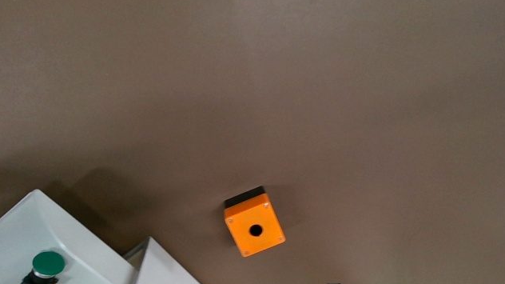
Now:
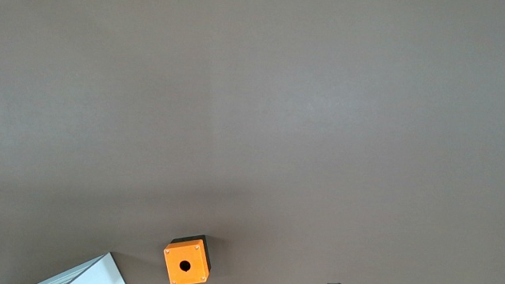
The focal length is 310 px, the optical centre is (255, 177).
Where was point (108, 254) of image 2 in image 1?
[150, 238]
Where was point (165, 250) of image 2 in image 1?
[228, 219]
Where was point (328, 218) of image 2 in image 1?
[408, 128]
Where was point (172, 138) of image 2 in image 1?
[192, 70]
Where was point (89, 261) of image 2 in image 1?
[131, 253]
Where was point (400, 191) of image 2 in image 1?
[495, 72]
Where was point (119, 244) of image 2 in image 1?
[160, 224]
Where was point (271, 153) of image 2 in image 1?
[329, 60]
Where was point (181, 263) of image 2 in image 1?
[251, 229]
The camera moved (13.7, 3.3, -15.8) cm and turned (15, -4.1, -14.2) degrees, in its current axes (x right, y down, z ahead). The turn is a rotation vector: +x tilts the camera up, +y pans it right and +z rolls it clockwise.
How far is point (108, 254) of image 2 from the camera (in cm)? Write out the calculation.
In image 1: (150, 238)
Lens distortion: small
Corrected for the turn = (150, 238) rotated by (-15, 4.1, 14.2) degrees = (144, 298)
Parallax in y = 298 - 254 = 44 px
Pixels from centre = 298 - 177 = 121 px
Depth = (focal length · move down - pixels from centre · move ahead) / parallax = (310 · 3.3 - 121 · (-15.8)) / 44 = (1023 - (-1911.8)) / 44 = 2934.8 / 44 = 66.7 cm
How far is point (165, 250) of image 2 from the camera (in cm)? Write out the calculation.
In image 1: (228, 219)
Lens distortion: small
Corrected for the turn = (228, 219) rotated by (-15, 4.1, 14.2) degrees = (228, 300)
Parallax in x = 228 - 165 = 63 px
Pixels from centre = 228 - 255 = -27 px
Depth = (focal length · move right - pixels from centre · move ahead) / parallax = (310 · 13.7 - (-27) · (-15.8)) / 63 = (4247 - 426.6) / 63 = 3820.4 / 63 = 60.6 cm
